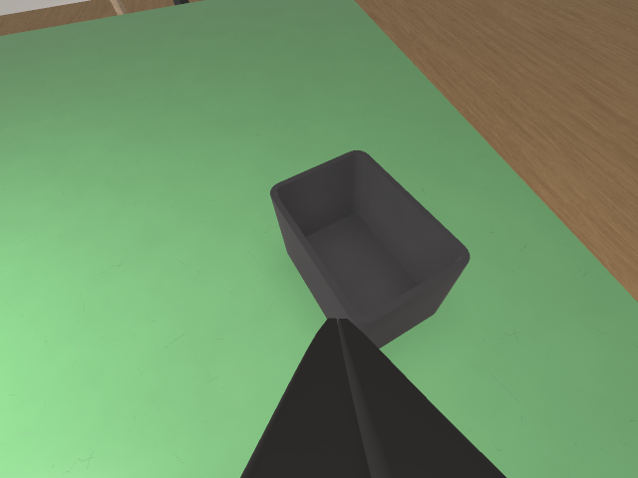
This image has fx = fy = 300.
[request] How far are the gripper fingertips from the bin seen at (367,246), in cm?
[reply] 19.5cm
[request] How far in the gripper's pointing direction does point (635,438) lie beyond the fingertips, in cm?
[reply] 6.7cm
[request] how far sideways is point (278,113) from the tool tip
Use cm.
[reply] 6.5cm left
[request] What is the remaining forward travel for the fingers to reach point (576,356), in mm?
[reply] 106mm
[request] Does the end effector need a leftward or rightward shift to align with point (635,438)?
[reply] right
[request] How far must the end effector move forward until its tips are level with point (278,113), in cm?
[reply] 37.5cm
